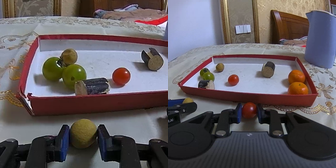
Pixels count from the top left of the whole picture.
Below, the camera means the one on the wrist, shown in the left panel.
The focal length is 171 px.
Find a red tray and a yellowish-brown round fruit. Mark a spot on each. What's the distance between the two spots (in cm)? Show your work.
Red tray: at (107, 105), depth ≈ 19.3 cm
Yellowish-brown round fruit: at (83, 133), depth ≈ 14.0 cm
Gap across the image ≈ 3.3 cm
Depth gap = 19.3 − 14.0 = 5.3 cm
Straight-line distance = √(gap across the image² + depth gap²) = √(3.3² + 5.3²) = 6.2 cm
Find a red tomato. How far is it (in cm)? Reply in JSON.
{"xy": [121, 76], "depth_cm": 24.6}
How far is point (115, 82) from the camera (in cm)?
25.2
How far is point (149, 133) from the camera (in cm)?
18.3
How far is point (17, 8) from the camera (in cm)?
84.2
